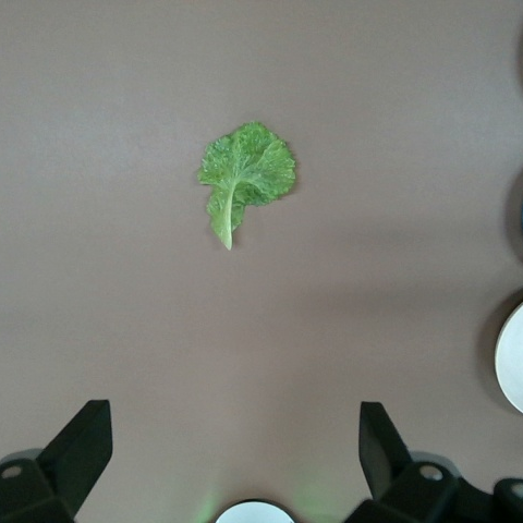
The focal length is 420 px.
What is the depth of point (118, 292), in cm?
62.6
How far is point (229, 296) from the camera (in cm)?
62.6
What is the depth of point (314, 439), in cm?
67.2
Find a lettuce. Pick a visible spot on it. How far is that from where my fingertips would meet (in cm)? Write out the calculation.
Where the fingertips would meet: at (235, 425), depth ≈ 16.4 cm
Lettuce: at (247, 168), depth ≈ 57.3 cm
Ahead = object depth - fingertip depth = 57.3 - 16.4 = 40.9 cm
Right of the fingertips ≈ -0.8 cm
Down from the fingertips ≈ -19.5 cm
Straight-line distance = sqrt(ahead^2 + right^2 + down^2) = sqrt(40.9^2 + (-0.8)^2 + (-19.5)^2) = 45.3 cm
